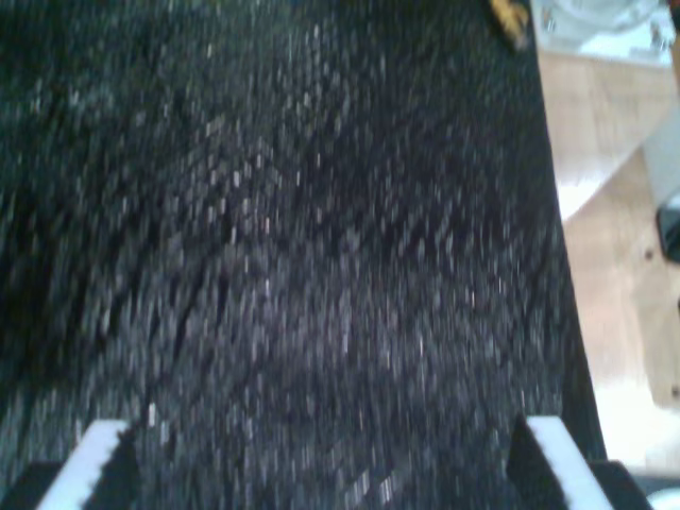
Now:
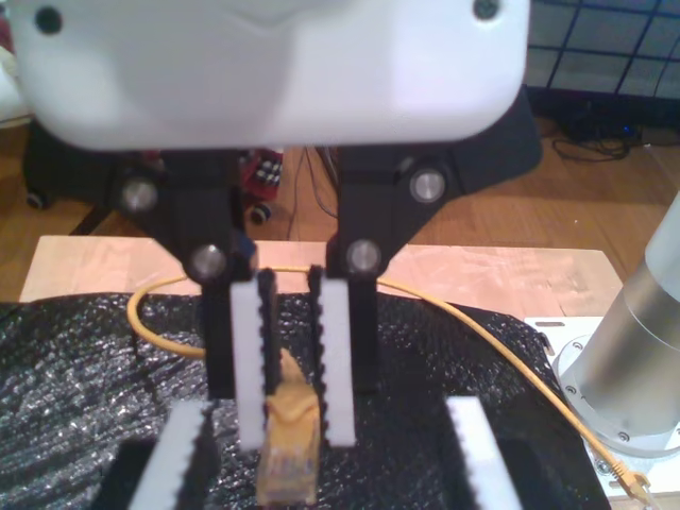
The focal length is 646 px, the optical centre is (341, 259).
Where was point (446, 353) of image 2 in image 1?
out of view
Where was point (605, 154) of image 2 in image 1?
out of view
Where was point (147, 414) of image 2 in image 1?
out of view
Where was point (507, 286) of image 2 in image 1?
out of view
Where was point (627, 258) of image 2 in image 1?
out of view
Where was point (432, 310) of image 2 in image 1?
out of view
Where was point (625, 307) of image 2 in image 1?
out of view
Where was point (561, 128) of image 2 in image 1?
out of view
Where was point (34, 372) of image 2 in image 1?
out of view
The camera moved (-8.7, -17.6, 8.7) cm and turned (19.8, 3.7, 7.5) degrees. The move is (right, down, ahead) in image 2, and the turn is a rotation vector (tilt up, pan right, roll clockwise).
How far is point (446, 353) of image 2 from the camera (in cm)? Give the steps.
Same point in image 1: out of view, so can't triangulate
Depth by eye ~ 52.1 cm
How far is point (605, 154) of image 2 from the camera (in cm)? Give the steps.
Same point in image 1: out of view, so can't triangulate
Depth by eye ~ 234.9 cm
